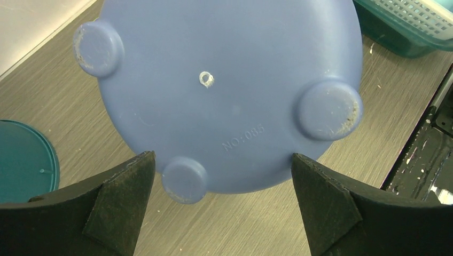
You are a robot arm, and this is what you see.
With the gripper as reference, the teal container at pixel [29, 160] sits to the left.
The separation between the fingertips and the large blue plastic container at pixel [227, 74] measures 5.2 cm.
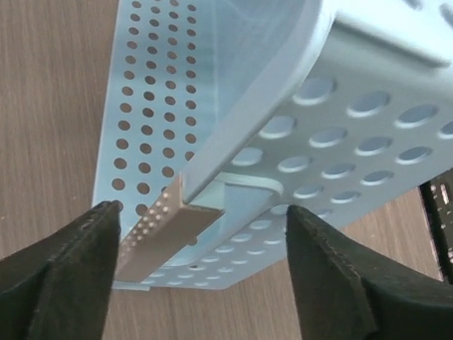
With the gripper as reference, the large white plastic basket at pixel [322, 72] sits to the right.
